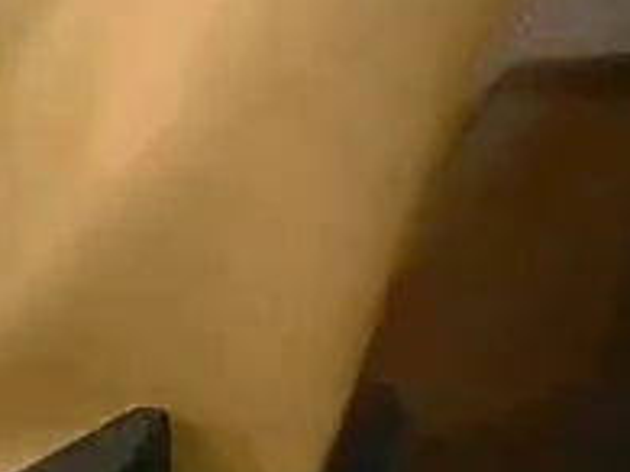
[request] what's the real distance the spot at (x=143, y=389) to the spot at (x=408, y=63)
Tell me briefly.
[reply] Somewhere around 4.6 cm.
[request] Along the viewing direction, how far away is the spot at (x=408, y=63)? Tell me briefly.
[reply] Its depth is about 11.1 cm.
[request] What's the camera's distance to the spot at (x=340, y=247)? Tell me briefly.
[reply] I'd estimate 11.3 cm.
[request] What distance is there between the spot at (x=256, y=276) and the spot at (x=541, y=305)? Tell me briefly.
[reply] Roughly 3.9 cm in a straight line.
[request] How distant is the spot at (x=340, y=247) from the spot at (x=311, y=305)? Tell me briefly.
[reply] They're about 0.7 cm apart.
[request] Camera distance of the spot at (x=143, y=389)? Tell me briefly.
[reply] 11.6 cm from the camera.
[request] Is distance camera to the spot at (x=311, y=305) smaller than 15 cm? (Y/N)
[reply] Y
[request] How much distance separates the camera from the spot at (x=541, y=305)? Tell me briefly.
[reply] The camera is 13.0 cm from the spot at (x=541, y=305).
